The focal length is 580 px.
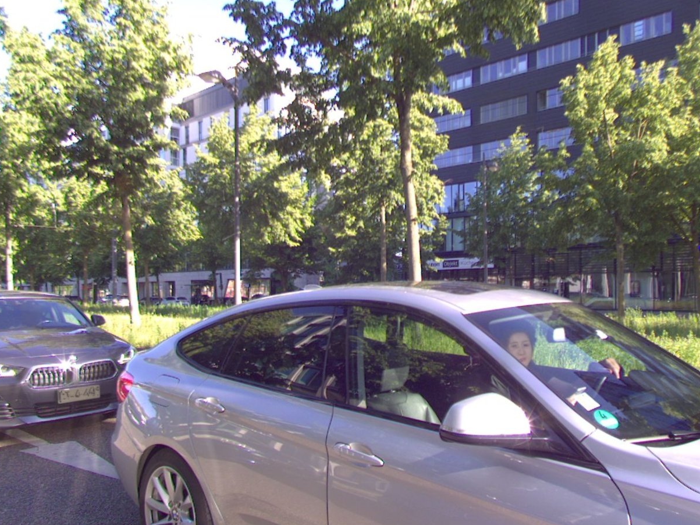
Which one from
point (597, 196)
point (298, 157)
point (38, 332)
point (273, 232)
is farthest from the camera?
point (273, 232)

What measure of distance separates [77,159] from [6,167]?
748cm

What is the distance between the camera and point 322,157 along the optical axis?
11.7 metres

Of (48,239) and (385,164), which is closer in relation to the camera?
(385,164)

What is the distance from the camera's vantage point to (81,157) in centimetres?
1631

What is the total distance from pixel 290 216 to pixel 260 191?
9.51 feet

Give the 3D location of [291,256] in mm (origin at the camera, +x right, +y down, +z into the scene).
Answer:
(-4469, -366, 44278)

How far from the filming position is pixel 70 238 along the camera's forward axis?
4610cm

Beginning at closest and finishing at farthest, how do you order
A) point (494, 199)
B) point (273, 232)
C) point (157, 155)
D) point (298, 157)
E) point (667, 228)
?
point (298, 157)
point (157, 155)
point (667, 228)
point (494, 199)
point (273, 232)

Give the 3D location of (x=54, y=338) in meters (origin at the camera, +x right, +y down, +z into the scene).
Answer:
(-3.24, 0.82, 6.44)

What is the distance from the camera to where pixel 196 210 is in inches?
1351

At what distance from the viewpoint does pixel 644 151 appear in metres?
17.0

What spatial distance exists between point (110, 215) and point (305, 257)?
574 inches

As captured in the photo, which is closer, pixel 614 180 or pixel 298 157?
pixel 298 157

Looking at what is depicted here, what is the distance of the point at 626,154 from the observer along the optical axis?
17351mm

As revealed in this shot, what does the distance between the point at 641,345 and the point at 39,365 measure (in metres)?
5.29

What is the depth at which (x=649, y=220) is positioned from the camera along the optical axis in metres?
26.9

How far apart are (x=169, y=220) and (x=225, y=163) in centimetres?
697

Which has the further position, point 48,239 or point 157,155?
point 48,239

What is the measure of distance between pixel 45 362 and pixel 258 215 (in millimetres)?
25288

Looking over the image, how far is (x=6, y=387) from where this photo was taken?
5.56m

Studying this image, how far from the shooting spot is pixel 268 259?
45.2 metres

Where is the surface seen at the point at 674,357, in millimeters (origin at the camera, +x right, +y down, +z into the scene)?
(1563, 446, 2744)
